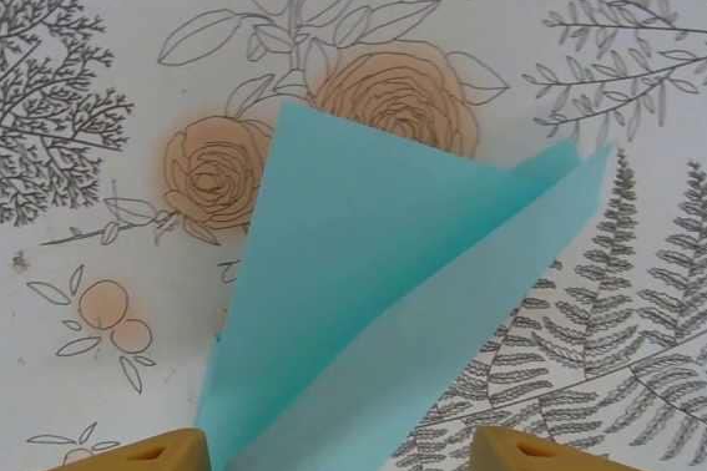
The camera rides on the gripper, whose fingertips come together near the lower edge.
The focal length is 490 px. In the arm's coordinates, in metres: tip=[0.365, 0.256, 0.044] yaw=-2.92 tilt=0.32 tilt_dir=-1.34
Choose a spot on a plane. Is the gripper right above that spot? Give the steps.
Plane: pixel (400, 289)
Going straight down, the gripper lands at: (340, 402)
Gap right in the picture ≈ 0.014 m
Gap up in the picture ≈ 0.028 m
Picture right, in the arm's axes = (cos(yaw), sin(yaw)) = (cos(-2.92), sin(-2.92)) = (-0.976, -0.220)
Picture up, in the arm's axes = (-sin(yaw), cos(yaw)) = (0.220, -0.976)
Move = gap right · picture right + gap up · picture up = 0.014 · (-0.976, -0.220) + 0.028 · (0.220, -0.976) = (-0.008, -0.030) m
Target = tip + move = (0.365, 0.256) + (-0.008, -0.030) = (0.357, 0.226) m
Length of the move = √((-0.008)² + (-0.030)²) = 0.031 m
Lined up (within 0.02 m)? 0.031 ≥ 0.02, so no
